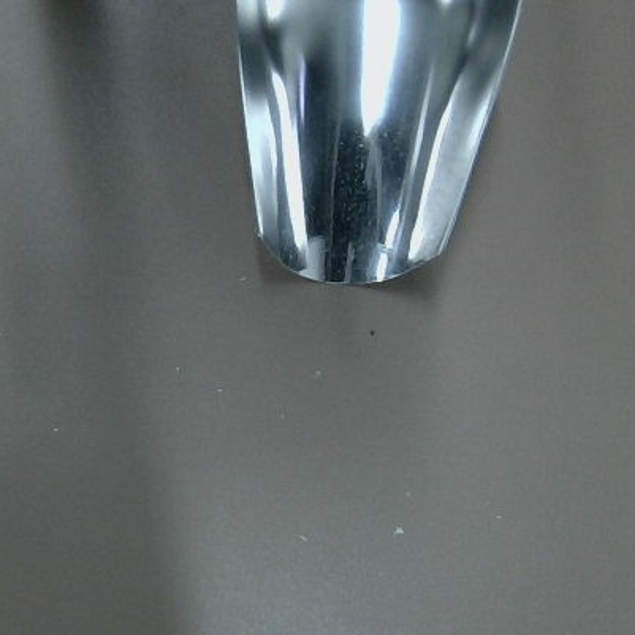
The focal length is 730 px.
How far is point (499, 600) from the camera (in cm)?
29.2
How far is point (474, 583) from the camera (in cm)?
29.2
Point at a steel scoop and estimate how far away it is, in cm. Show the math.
Position in the image: (372, 83)
Edge pixels: (247, 135), (482, 135)
Apparent size = 482 - 247 = 235 px
True size: about 8.3 cm
Depth = focal length * true size / apparent size = 730 * 8.3 / 235 = 25.8 cm
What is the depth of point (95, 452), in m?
0.291
